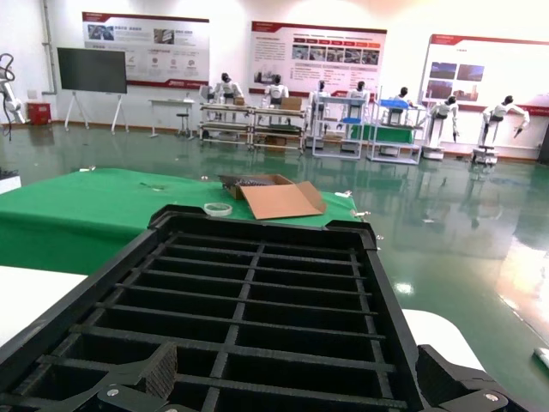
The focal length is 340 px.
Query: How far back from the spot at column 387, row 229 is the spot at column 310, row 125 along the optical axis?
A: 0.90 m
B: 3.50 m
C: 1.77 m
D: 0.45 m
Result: B
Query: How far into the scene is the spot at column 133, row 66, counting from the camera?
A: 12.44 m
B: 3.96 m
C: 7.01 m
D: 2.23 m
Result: C
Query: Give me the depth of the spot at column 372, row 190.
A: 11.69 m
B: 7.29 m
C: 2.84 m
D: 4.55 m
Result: D
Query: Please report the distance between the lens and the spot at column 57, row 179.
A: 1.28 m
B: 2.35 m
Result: A
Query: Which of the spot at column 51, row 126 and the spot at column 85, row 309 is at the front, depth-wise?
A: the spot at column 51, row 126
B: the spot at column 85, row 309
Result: B
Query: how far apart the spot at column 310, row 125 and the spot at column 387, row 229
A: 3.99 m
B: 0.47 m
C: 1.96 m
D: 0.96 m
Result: A
